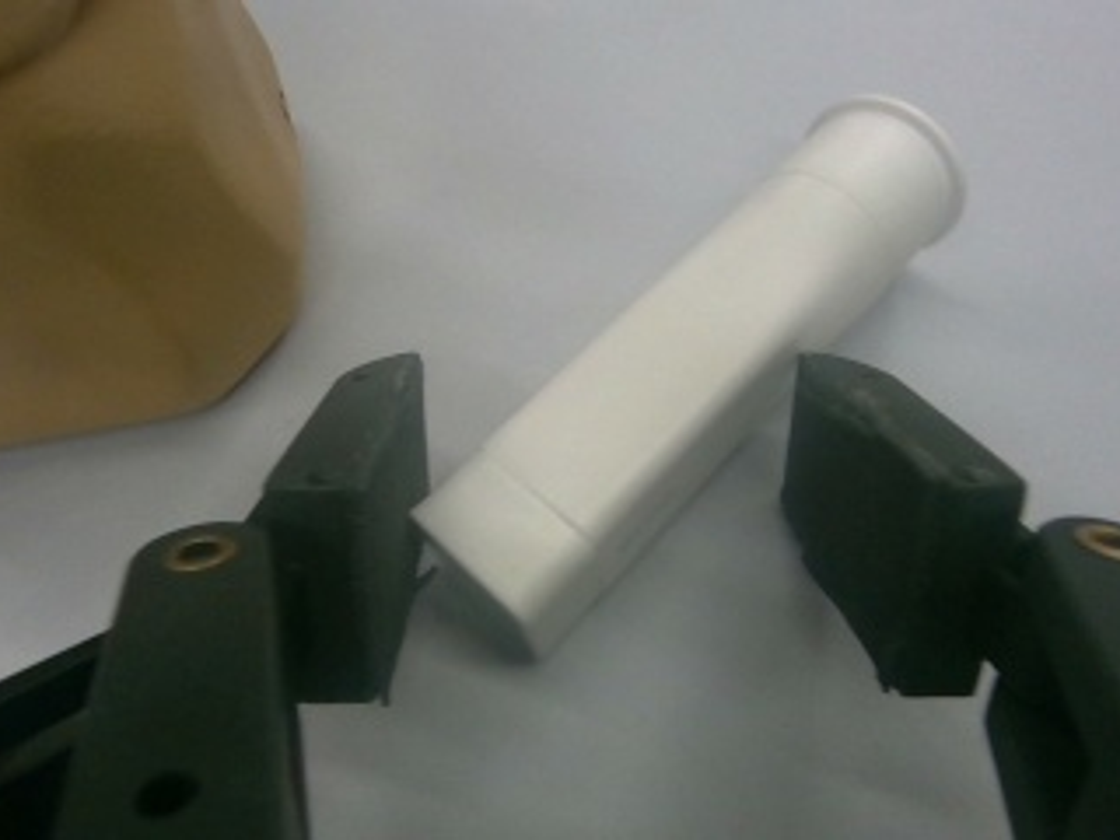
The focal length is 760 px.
**Tell me the coordinates of the tan bear-faced cup in the camera's frame of reference, where the axes are x right, y down, z forward, in centimetres.**
[-4.9, -2.2, 7.5]

**how far is the white tube from the camera along each axis (x right, y down, z forward)? give three numbers in centimetres.**
[0.0, 0.9, 8.4]

